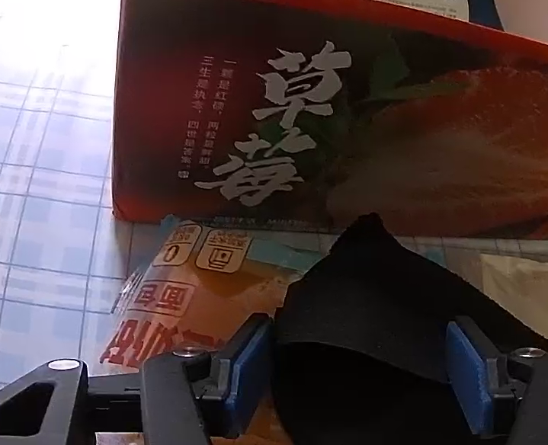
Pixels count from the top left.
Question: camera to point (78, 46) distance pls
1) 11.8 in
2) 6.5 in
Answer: 1) 11.8 in

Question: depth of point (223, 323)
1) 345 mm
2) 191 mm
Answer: 2) 191 mm

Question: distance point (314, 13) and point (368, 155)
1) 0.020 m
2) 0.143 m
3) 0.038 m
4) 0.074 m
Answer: 4) 0.074 m

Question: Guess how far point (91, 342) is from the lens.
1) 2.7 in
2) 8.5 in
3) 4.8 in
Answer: 2) 8.5 in

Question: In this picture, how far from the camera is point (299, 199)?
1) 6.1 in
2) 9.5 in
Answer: 2) 9.5 in

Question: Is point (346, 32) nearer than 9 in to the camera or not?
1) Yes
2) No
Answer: 1) Yes

